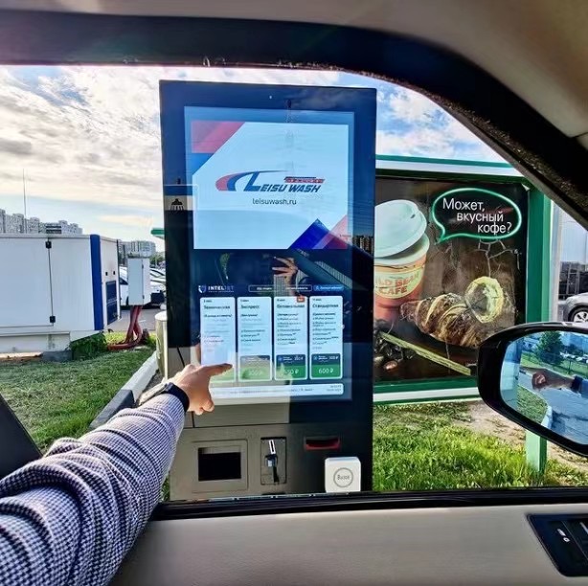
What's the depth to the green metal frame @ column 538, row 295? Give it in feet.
12.4 feet
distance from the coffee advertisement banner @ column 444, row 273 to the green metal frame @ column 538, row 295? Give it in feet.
1.9 feet
